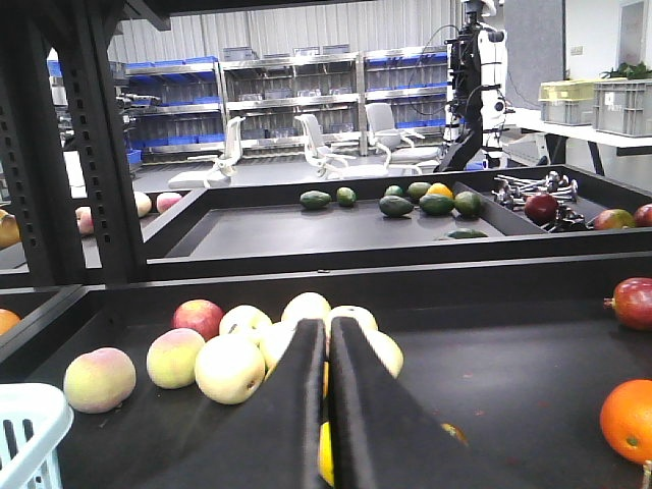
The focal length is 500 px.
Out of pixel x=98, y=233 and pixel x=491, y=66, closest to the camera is pixel x=98, y=233.
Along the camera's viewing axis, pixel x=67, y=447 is 57.4 cm out.
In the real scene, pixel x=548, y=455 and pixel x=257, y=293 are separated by 48.9 cm, point to point.
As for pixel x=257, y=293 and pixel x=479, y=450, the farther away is pixel x=257, y=293.
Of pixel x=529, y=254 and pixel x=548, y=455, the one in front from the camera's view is pixel x=548, y=455.
